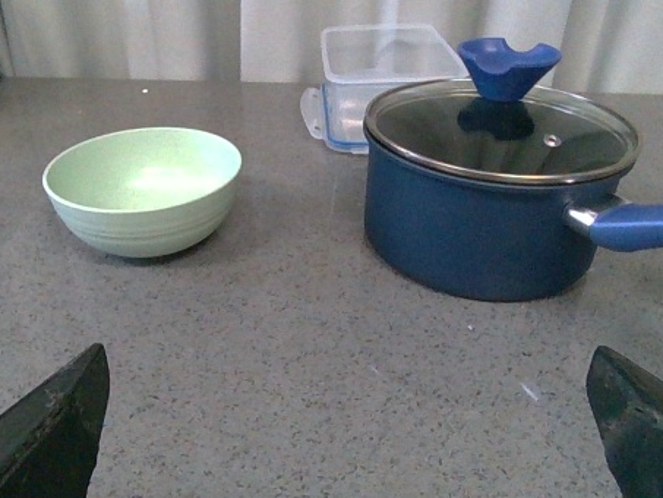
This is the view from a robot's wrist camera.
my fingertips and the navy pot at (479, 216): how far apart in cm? Approximately 24.8 centimetres.
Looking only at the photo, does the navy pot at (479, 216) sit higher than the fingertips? Yes.
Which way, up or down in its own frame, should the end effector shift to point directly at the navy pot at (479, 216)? Down.
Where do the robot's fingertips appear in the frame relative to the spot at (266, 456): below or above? Above.
